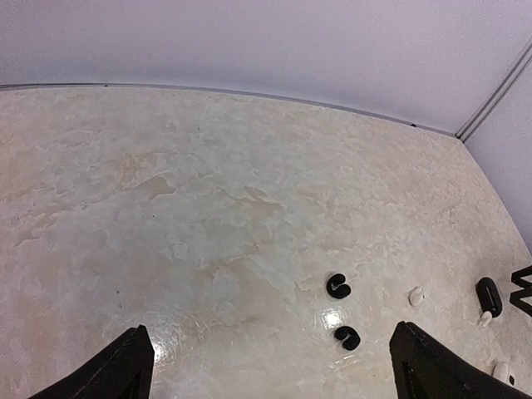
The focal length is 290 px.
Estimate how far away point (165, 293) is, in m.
0.24
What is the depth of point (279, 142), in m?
0.41
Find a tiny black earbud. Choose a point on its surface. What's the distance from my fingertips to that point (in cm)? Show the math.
Where the fingertips would meet: at (270, 345), depth ≈ 9.4 cm
Tiny black earbud: at (338, 290), depth ≈ 28.3 cm
Forward = object depth - fingertip depth = 28.3 - 9.4 = 18.9 cm
Right of the fingertips ≈ 7.1 cm
Down from the fingertips ≈ 4.1 cm
Straight-line distance = sqrt(forward^2 + right^2 + down^2) = sqrt(18.9^2 + 7.1^2 + 4.1^2) = 20.6 cm
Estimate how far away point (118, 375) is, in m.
0.07
